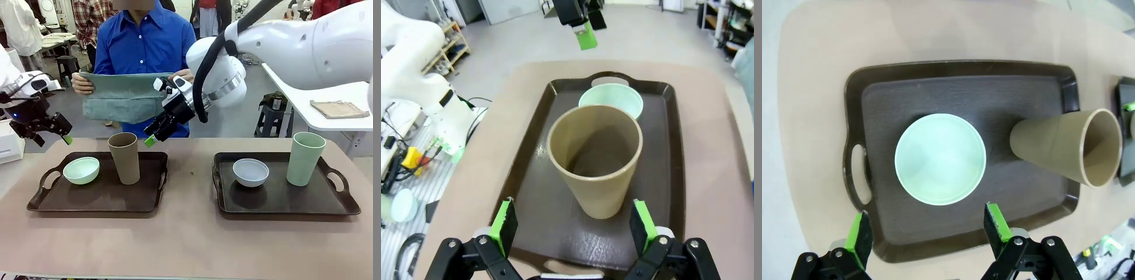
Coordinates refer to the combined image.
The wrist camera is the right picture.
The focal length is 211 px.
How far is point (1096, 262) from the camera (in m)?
0.600
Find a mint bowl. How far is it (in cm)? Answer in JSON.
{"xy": [940, 159], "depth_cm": 30.3}
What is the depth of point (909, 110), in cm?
29.8
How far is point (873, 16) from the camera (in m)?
0.277
